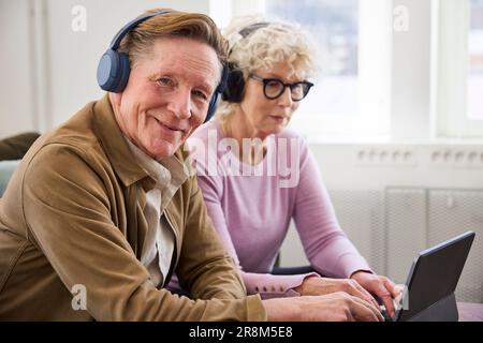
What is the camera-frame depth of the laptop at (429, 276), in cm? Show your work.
Edges: (466, 231), (447, 321)
Real size parallel to the image plane ≈ 12.8 cm
Apparent size = √((466 − 447)² + (321 − 231)²) = 92 px
Focal length ≈ 700 px
Distance = focal length × real size ÷ apparent size = 700 × 12.8 ÷ 92 = 97.4 cm
